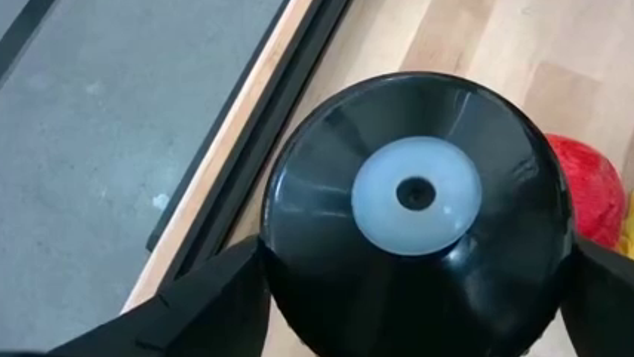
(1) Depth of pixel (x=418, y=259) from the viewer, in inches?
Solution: about 3.5 in
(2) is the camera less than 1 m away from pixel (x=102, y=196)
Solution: no
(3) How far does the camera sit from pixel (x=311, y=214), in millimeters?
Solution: about 97 mm
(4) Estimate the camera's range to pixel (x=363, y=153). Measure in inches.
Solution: about 3.8 in
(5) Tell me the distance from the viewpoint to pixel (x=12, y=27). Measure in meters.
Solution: about 1.482 m
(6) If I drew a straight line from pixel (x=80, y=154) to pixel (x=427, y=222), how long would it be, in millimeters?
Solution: about 1403 mm
